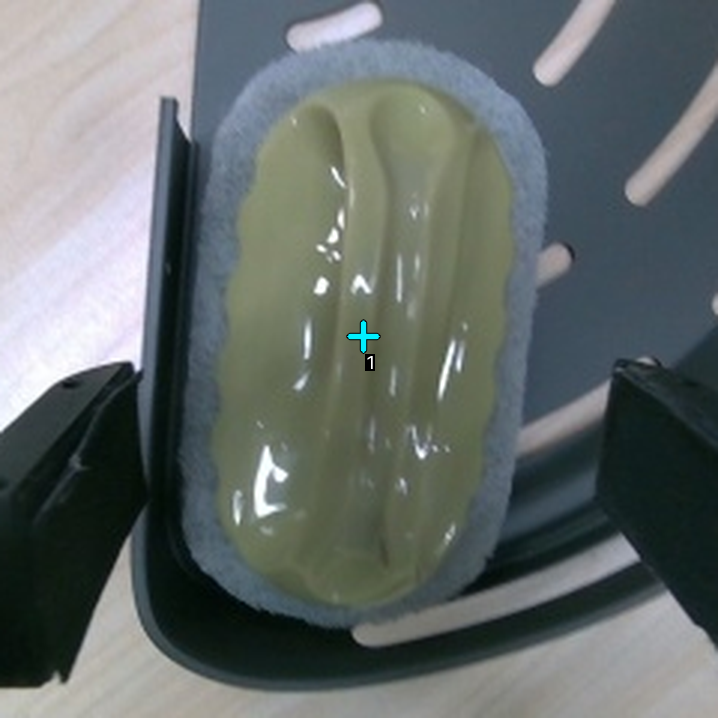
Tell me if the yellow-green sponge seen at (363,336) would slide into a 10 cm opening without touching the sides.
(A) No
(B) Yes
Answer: B
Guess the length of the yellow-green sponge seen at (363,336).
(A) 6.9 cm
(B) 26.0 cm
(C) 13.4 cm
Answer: C
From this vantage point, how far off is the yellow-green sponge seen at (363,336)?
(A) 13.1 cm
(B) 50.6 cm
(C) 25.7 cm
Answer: A
